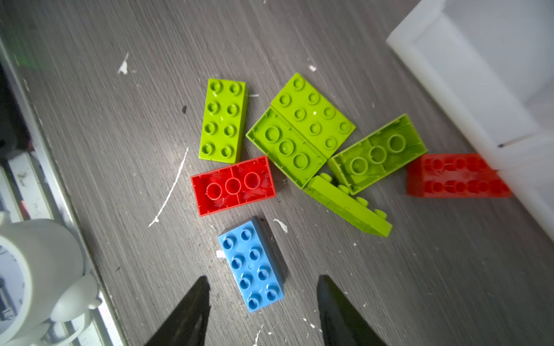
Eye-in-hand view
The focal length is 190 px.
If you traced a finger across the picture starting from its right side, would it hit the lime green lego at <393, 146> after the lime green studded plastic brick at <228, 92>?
No

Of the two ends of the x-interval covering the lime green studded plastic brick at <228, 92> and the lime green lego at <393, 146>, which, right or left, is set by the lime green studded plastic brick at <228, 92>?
Left

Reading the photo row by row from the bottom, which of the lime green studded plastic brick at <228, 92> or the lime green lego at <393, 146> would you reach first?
The lime green lego

